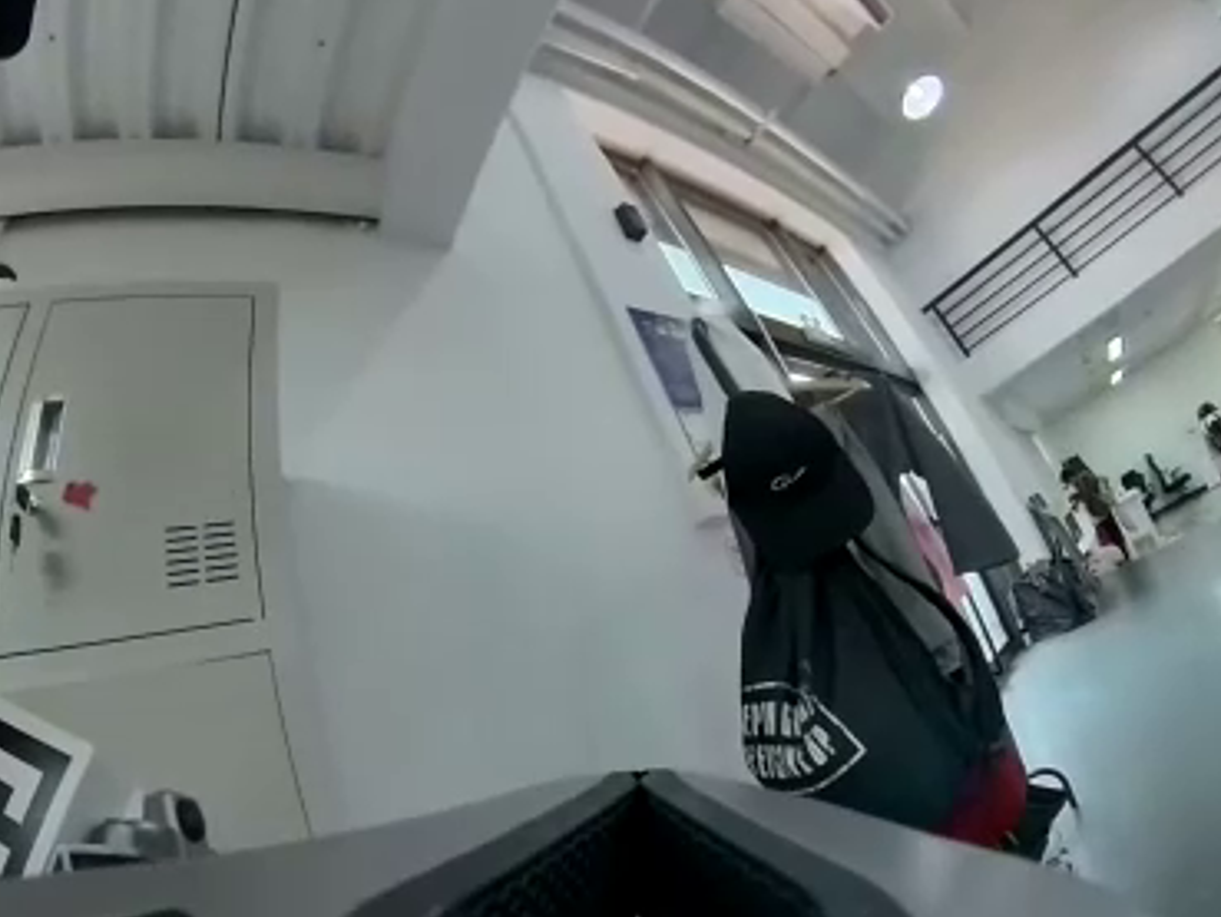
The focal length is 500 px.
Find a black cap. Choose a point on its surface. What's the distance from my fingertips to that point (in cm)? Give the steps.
Where the fingertips would meet: at (619, 769), depth ≈ 10.7 cm
Black cap: at (799, 498), depth ≈ 62.9 cm
Ahead = object depth - fingertip depth = 62.9 - 10.7 = 52.2 cm
Right of the fingertips ≈ 20.0 cm
Down from the fingertips ≈ -10.1 cm
Distance = sqrt(ahead^2 + right^2 + down^2) = sqrt(52.2^2 + 20.0^2 + (-10.1)^2) = 56.8 cm
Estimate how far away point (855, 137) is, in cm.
433.0
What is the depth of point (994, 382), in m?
4.749
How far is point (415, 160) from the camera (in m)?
1.101
